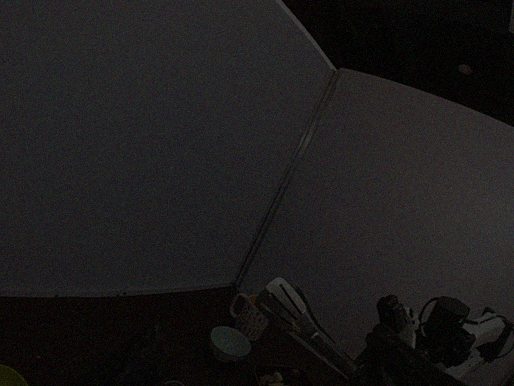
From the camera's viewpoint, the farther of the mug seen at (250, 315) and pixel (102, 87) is the mug seen at (250, 315).
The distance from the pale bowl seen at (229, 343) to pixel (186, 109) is 606 mm.
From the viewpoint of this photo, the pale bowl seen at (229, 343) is 632 mm away.
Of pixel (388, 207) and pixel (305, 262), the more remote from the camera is pixel (305, 262).
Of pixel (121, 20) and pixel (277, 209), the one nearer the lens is pixel (121, 20).
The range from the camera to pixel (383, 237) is 798 mm.
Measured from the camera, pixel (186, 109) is 626 mm away.
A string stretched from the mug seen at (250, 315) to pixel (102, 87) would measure 676 mm.
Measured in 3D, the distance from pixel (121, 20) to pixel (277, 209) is 820 mm.
